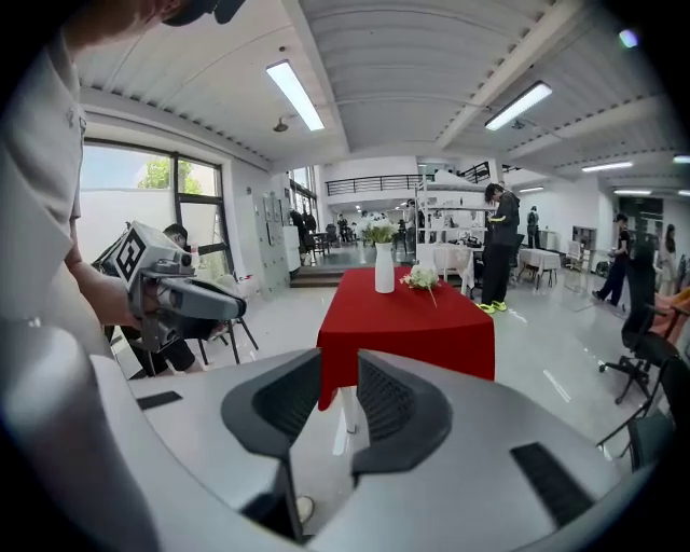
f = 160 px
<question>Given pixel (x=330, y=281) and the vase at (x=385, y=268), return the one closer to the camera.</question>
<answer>The vase at (x=385, y=268)</answer>
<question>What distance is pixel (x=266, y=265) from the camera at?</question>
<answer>About 277 centimeters</answer>
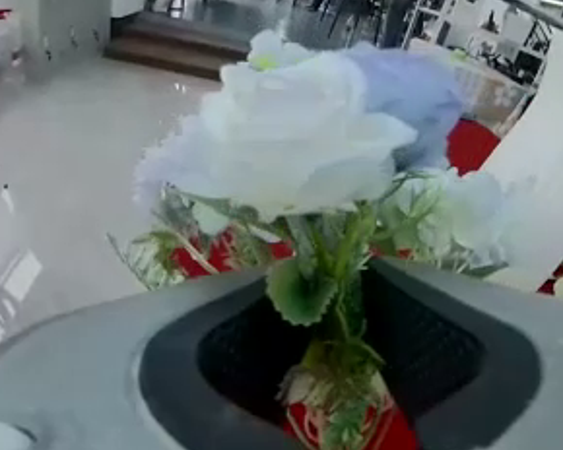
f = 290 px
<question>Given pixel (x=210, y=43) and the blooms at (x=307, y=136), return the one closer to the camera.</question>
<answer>The blooms at (x=307, y=136)</answer>
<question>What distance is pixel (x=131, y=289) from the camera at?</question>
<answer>About 106 centimeters</answer>
